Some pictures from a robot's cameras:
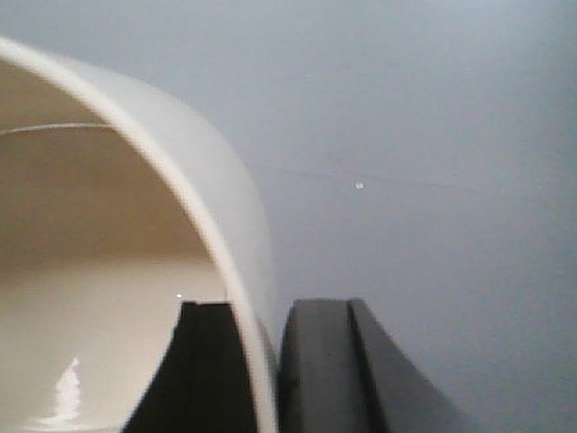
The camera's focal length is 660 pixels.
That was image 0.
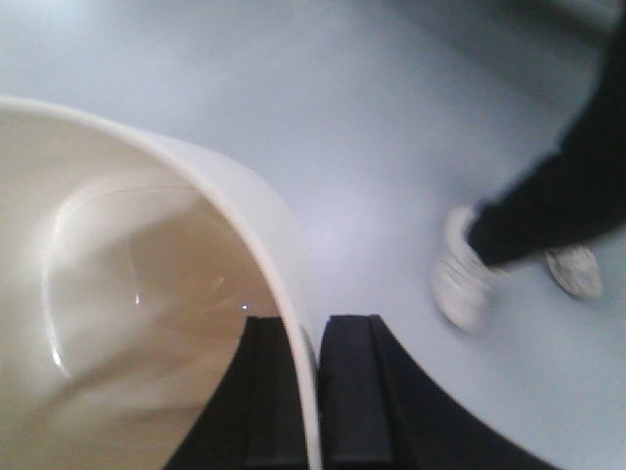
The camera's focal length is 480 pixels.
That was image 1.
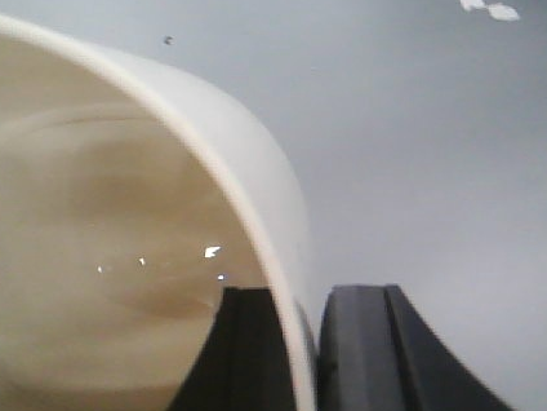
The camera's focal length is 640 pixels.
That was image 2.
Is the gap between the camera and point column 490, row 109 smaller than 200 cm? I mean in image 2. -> yes
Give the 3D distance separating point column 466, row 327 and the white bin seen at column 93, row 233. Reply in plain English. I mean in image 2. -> Best guess: 97.6 cm.
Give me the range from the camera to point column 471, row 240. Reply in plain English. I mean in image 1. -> The camera is 93.1 cm from point column 471, row 240.
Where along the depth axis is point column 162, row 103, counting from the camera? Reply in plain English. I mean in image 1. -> Looks like 142.2 cm.
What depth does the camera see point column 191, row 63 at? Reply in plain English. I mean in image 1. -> The camera is 150.3 cm from point column 191, row 63.
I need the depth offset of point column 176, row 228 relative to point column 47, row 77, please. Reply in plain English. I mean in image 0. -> Around 3.3 cm deeper.
